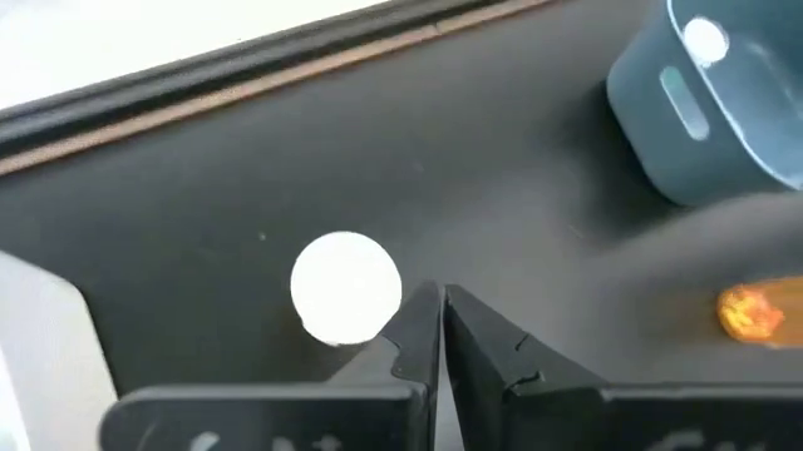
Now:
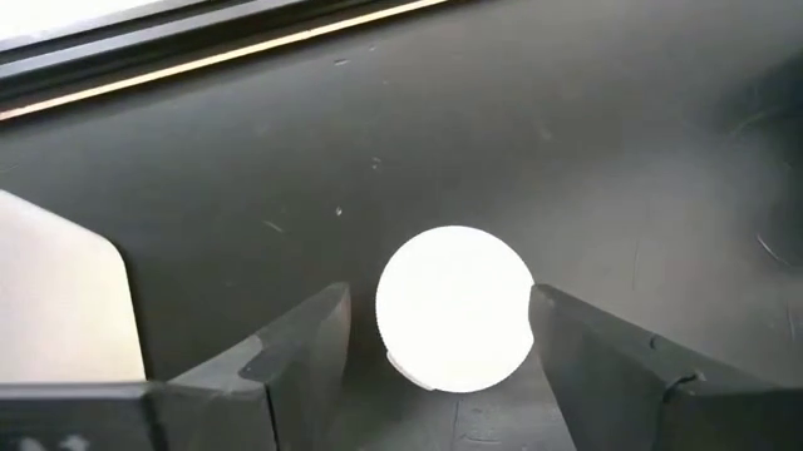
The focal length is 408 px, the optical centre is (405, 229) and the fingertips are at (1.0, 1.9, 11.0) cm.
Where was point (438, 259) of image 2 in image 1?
[333, 259]
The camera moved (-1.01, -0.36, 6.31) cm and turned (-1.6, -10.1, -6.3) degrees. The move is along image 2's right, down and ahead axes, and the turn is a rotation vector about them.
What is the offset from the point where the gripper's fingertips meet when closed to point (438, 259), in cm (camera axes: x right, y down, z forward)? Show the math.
Match in image 1: (333, 259)
Lens distortion: small
With the camera's turn undone = (333, 259) rotated by (1.6, 10.1, 6.3) degrees = (403, 243)
Shift in x = 403 − 438 = -35 px
Pixels from centre = 403 − 405 = -2 px
Depth = (focal length × move right − pixels from centre × move ahead) / shift = (408 × (-1.01) − (-2) × 6.31) / (-35) = (-412.08 − (-12.62)) / (-35) = -399.46 / (-35) = 11.4 cm
Right of the camera = (x − centre x) × depth / focal length = (438 − 405) × 11.4 / 408 = 0.9 cm
Down from the camera = (y − centre y) × depth / focal length = (259 − 229) × 11.4 / 408 = 0.8 cm
Offset = (right, down, depth) − fingertips = (0.9, 0.8, 11.4) − (1.0, 1.9, 11.0) = (-0.1, -1.1, 0.4) cm
Between the fingers? maybe
